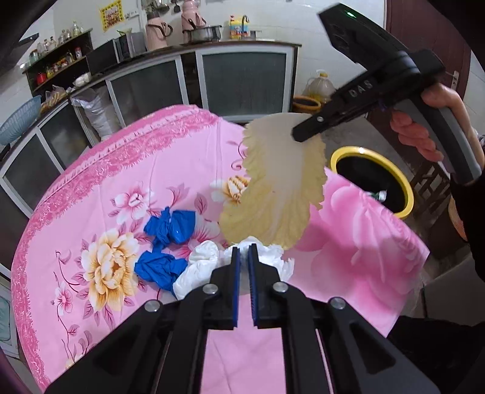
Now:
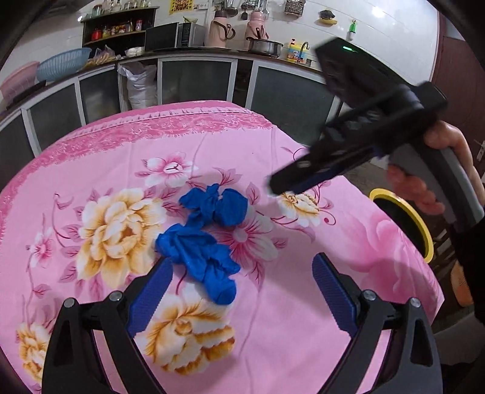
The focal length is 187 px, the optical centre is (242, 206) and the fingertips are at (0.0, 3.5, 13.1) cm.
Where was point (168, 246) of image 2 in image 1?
[141, 272]
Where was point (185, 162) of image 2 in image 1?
[143, 190]
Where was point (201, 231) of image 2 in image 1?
[161, 253]
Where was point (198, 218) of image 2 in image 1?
[158, 243]
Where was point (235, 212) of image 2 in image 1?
[182, 229]
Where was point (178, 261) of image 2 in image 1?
[151, 280]
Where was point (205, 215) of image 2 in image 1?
[161, 239]
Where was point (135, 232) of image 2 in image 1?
[120, 265]
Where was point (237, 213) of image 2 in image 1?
[185, 230]
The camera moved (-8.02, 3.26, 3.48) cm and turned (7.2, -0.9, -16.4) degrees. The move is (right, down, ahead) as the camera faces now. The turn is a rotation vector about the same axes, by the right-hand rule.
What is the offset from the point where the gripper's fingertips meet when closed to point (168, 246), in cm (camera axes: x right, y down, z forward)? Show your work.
Match in image 1: (141, 272)
Lens distortion: too large to triangulate
Depth by eye ≈ 16.3 cm
Right of the camera ≈ -6.9 cm
Down from the camera ≈ 3.8 cm
From the fingertips = (right, down, depth) − fingertips = (-6.9, 3.8, 16.3) − (0.0, 3.5, 13.1) = (-6.9, 0.3, 3.2) cm
Between the fingers? no
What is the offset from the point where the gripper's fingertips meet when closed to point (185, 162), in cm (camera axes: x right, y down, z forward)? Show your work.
Match in image 1: (143, 190)
Lens distortion: too large to triangulate
Depth by eye ≈ 29.7 cm
Right of the camera ≈ -9.5 cm
Down from the camera ≈ -7.4 cm
From the fingertips = (right, down, depth) − fingertips = (-9.5, -7.4, 29.7) − (0.0, 3.5, 13.1) = (-9.5, -10.9, 16.6) cm
Between the fingers? no
